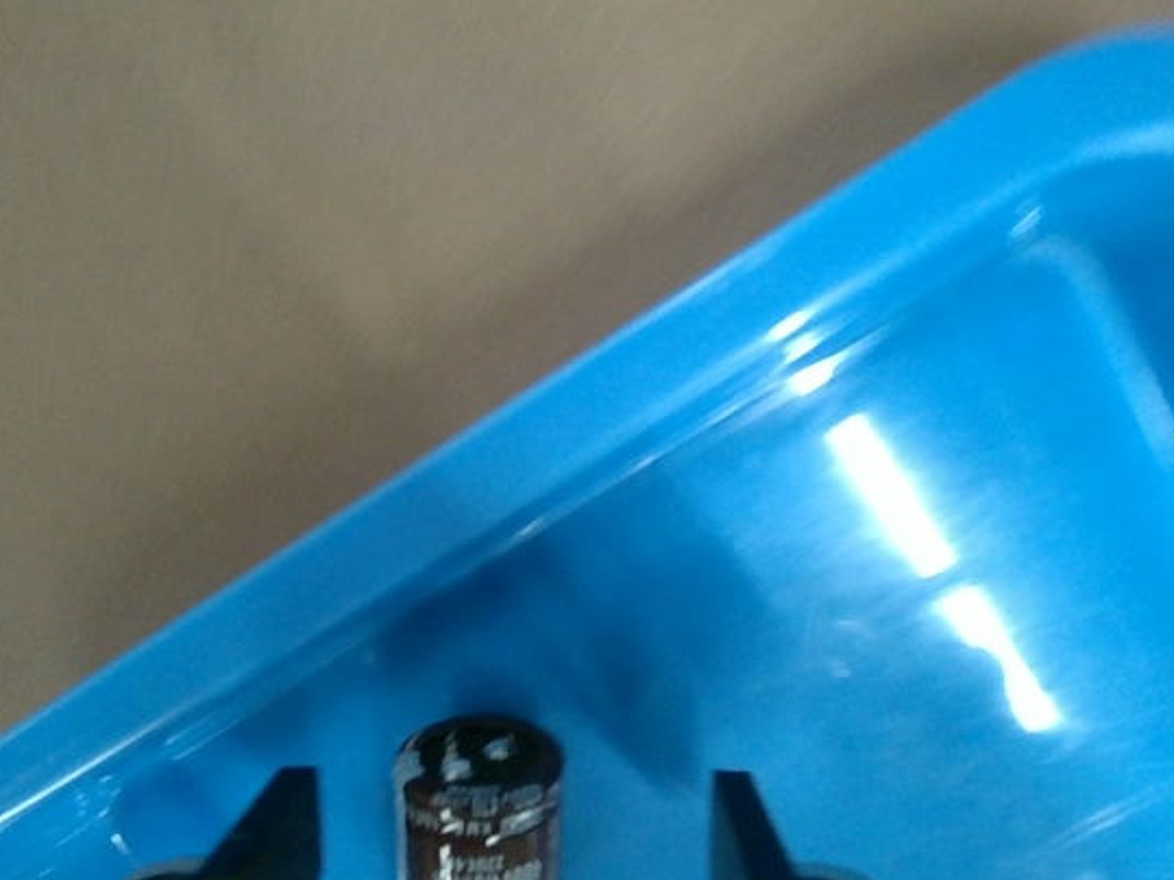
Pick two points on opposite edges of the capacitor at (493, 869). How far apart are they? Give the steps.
Real size ~ 2.6 cm
Edges: (399, 869), (556, 869)
Size in pixels = 556 - 399 = 157 px
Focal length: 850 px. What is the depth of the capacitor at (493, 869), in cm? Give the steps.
Depth = focal length * real size / size in pixels = 850 * 2.6 / 157 = 14.1 cm
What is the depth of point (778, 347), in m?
0.11
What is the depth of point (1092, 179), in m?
0.11
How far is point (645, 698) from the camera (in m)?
0.15
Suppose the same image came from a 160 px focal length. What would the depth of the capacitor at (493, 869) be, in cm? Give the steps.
Depth = focal length * real size / size in pixels = 160 * 2.6 / 157 = 2.6 cm
